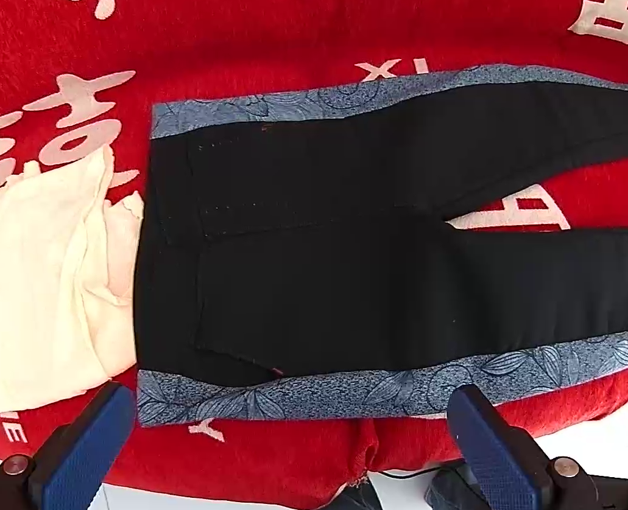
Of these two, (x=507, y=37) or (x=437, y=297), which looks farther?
(x=507, y=37)

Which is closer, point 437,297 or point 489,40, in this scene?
point 437,297

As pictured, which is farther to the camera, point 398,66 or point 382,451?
point 398,66

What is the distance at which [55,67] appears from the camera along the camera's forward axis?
36.4 cm

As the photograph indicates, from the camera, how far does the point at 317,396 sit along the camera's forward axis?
0.963 feet

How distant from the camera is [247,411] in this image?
28.7 centimetres

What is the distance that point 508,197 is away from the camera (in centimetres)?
35.7

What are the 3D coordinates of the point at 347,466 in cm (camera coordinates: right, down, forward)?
(3.5, 20.2, 32.0)

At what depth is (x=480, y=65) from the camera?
1.401ft

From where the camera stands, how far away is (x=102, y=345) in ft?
1.009

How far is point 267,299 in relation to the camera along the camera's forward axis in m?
0.323

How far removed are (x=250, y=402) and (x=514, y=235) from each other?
11.30 inches

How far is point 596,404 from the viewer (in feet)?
1.038

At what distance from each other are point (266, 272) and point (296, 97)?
22.1cm

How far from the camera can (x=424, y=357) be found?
30.4 centimetres

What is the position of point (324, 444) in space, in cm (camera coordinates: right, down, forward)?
(1.2, 17.5, 31.8)

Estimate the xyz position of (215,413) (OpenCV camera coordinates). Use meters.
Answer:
(-0.080, 0.130, 0.282)

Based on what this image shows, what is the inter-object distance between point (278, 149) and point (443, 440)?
1.113ft

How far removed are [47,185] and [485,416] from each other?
500 mm

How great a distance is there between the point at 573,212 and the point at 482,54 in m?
0.256

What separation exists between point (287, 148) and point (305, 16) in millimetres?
176
